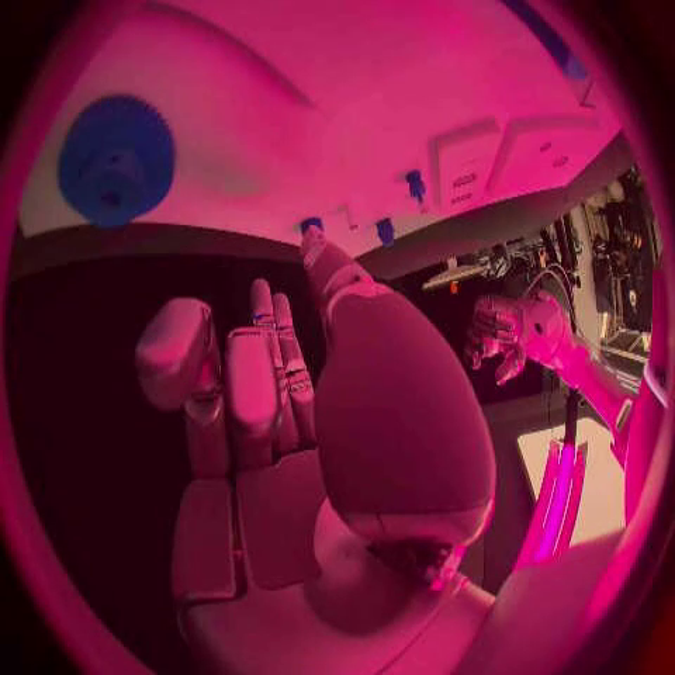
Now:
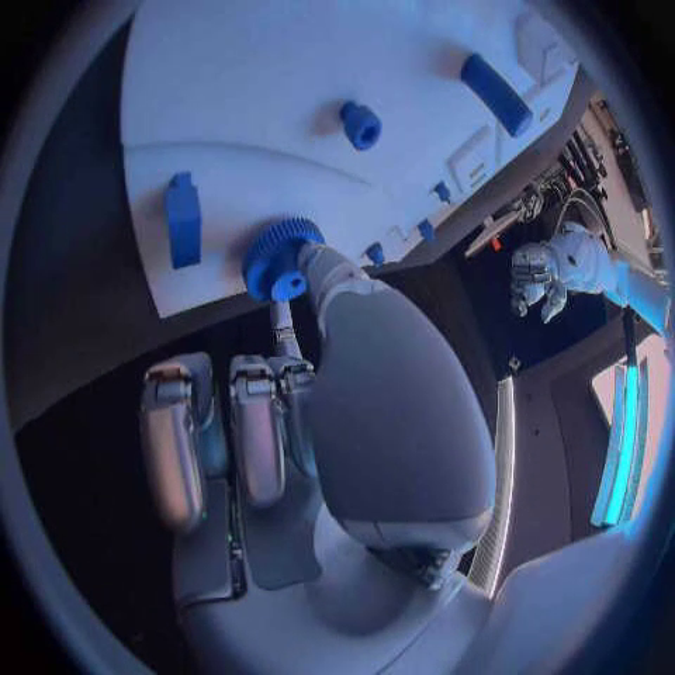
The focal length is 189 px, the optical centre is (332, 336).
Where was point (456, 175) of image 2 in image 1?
[439, 168]
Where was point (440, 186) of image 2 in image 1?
[415, 176]
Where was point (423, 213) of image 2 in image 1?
[387, 208]
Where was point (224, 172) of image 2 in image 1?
out of view
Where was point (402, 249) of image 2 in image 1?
[351, 243]
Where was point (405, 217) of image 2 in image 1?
[360, 198]
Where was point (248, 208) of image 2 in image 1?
out of view
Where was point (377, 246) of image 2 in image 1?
[315, 222]
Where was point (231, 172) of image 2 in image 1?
out of view
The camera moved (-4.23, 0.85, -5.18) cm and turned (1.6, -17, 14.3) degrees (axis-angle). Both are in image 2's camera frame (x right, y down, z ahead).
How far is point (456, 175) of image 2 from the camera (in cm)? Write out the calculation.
In image 1: (439, 168)
Lens distortion: too large to triangulate
Depth by eye ≈ 14.5 cm
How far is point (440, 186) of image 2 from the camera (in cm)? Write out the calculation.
In image 1: (415, 176)
Lens distortion: too large to triangulate
Depth by eye ≈ 16.0 cm
